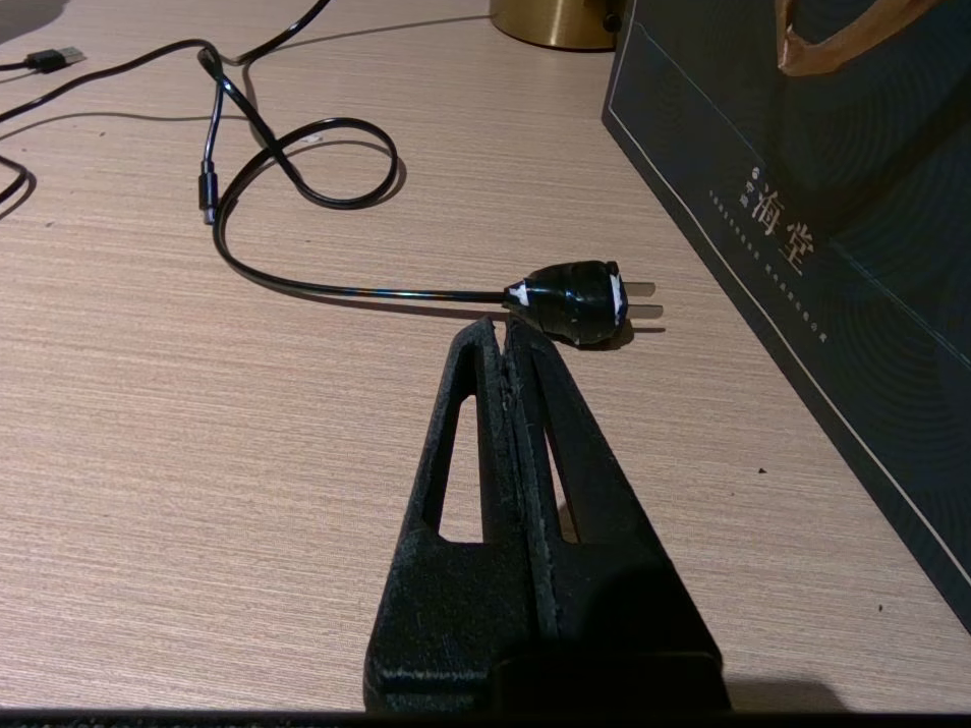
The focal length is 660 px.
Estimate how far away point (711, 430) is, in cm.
23.2
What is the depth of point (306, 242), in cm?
29.6
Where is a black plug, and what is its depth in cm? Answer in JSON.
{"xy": [571, 298], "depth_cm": 24.8}
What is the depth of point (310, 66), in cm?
41.8
